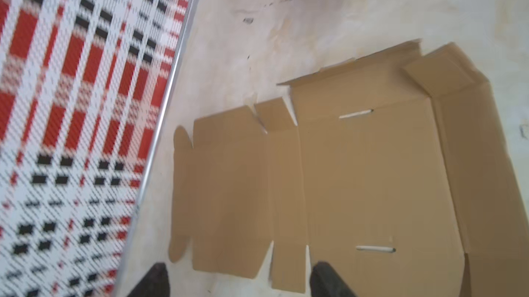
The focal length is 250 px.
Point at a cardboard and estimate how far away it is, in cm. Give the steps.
Location: (383, 183)
Edges: (203, 270), (516, 183)
Size in pixels = √((516 − 203)² + (270 − 183)²) = 325 px
Physical size ≈ 38.6 cm
Depth = focal length × physical size / size in pixels = 250 × 38.6 / 325 = 29.7 cm
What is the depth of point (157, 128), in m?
0.548
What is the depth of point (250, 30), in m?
0.435
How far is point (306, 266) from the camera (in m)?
0.317
